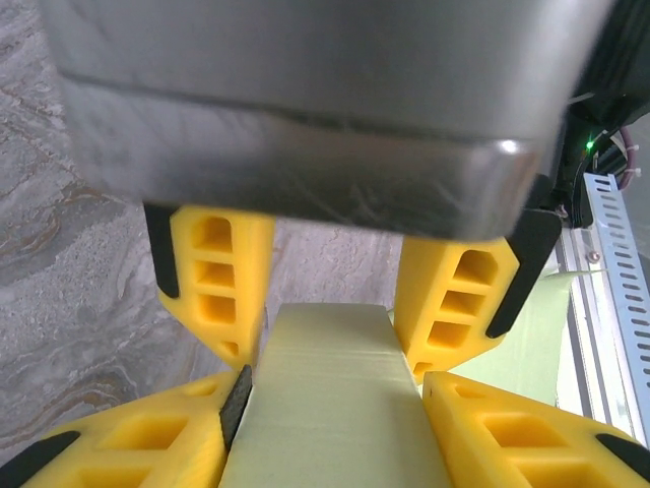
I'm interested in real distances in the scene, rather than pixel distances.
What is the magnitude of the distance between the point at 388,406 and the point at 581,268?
358mm

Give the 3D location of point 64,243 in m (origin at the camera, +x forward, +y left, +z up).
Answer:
(0.295, 0.198, 0.001)

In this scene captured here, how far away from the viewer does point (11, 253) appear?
285 mm

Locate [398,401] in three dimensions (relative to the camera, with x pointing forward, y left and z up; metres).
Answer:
(0.088, -0.015, -0.035)

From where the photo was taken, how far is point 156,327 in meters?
0.281

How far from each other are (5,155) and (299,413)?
36.3 centimetres

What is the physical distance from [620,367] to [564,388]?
2.38 inches

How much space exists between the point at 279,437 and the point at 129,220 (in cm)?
28.6

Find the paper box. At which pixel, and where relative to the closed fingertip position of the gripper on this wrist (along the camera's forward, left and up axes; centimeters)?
(335, 345), offset (1.9, 0.0, 0.7)

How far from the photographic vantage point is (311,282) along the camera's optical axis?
0.316 m

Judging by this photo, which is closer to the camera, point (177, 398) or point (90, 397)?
point (177, 398)

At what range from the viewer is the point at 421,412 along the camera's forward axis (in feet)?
0.278

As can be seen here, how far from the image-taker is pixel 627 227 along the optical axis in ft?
1.313

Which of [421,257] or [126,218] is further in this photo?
[126,218]

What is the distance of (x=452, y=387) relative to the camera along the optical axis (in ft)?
0.261

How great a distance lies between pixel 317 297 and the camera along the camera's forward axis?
1.021 feet

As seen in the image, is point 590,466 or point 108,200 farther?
point 108,200

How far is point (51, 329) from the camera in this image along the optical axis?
268 millimetres
